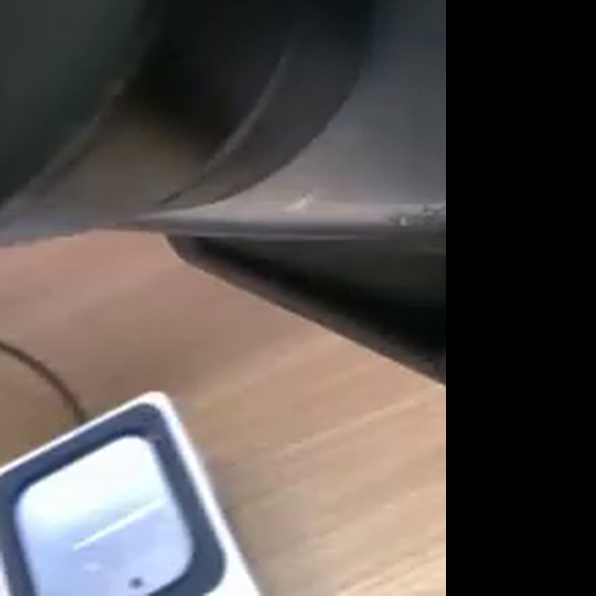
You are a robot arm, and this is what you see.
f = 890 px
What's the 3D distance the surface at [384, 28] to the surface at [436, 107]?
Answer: ~7 millimetres.
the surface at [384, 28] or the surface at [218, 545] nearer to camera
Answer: The surface at [384, 28].
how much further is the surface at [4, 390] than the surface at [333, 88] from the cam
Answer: ~470 millimetres.
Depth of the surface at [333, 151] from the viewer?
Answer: ~70 millimetres.
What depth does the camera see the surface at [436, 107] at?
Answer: ~68 millimetres.
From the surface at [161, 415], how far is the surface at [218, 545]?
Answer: ~67 millimetres.
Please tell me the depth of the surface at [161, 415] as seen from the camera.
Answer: ~418 millimetres.
